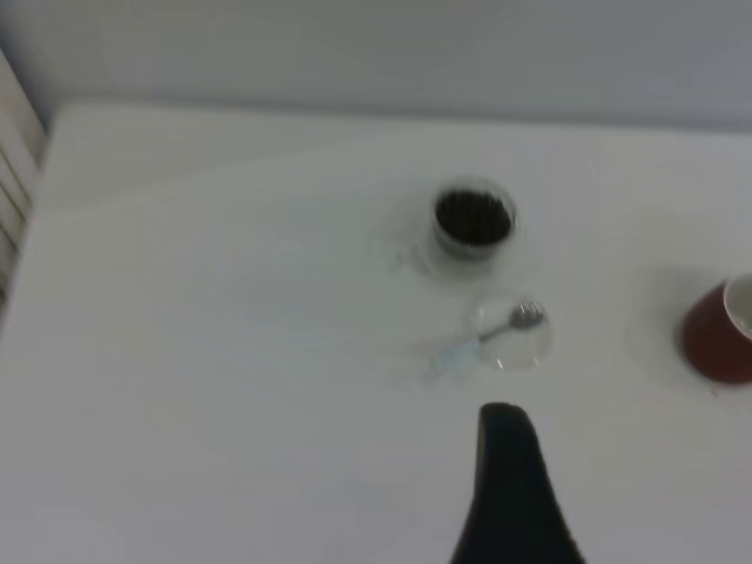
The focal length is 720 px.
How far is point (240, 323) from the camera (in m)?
0.696
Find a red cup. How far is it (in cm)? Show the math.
Location: (717, 329)
Edges: (716, 288), (716, 380)
Size in pixels = 380 − 288 = 92 px
Actual size ≈ 9.1 cm
Distance = focal length × actual size ÷ size in pixels = 720 × 9.1 ÷ 92 = 71.2 cm
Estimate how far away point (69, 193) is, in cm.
74.9
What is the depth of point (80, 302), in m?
0.691
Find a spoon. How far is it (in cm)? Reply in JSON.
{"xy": [529, 314], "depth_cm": 72.7}
